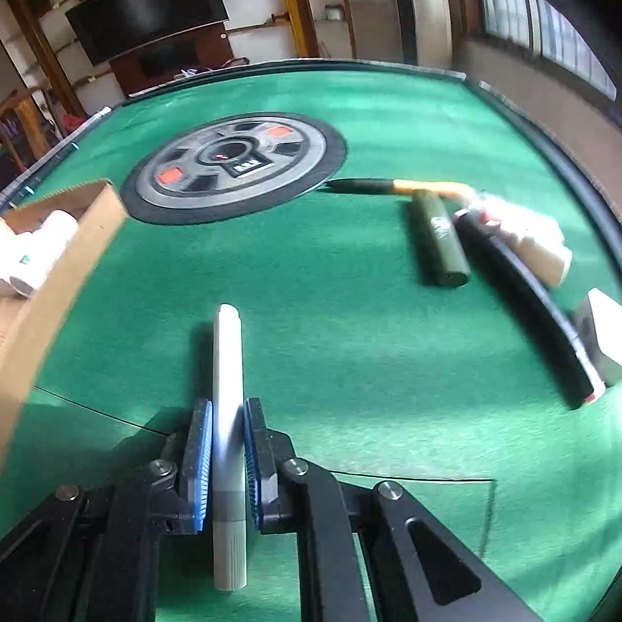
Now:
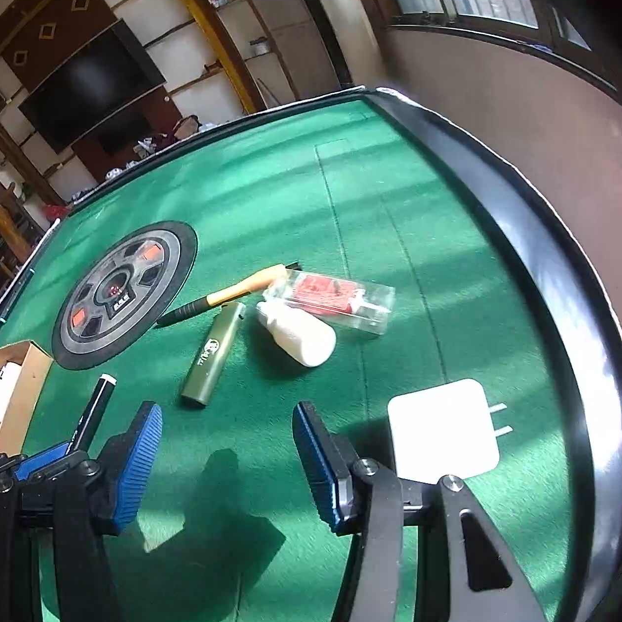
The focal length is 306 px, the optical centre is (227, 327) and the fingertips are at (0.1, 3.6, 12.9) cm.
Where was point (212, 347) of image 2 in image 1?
[441, 225]
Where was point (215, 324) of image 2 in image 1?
[422, 206]
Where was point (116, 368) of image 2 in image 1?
[261, 226]
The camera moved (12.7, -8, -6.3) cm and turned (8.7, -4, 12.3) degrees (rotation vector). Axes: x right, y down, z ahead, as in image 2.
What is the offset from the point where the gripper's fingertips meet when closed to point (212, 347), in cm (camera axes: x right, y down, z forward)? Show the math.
In image 1: (441, 225)
Lens distortion: too large to triangulate
Depth by eye ~ 20.9 cm
Right of the camera = (x - centre x) * depth / focal length = (212 - 227) * 20.9 / 306 = -1.0 cm
Down from the camera = (y - centre y) * depth / focal length = (347 - 327) * 20.9 / 306 = 1.4 cm
From the fingertips = (right, down, depth) - fingertips = (-1.0, 1.4, 20.9) - (0.1, 3.6, 12.9) = (-1.1, -2.2, 8.0) cm
Would closing now pinch that exact spot? no
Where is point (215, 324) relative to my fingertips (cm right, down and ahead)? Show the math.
In image 1: (422, 206)
Lens distortion: too large to triangulate
Depth by eye ~ 22.2 cm
Right of the camera = (x - centre x) * depth / focal length = (215 - 227) * 22.2 / 306 = -0.9 cm
Down from the camera = (y - centre y) * depth / focal length = (324 - 327) * 22.2 / 306 = -0.2 cm
From the fingertips = (right, down, depth) - fingertips = (-0.9, -0.2, 22.2) - (0.1, 3.6, 12.9) = (-1.0, -3.8, 9.3) cm
Would closing now pinch that exact spot? no
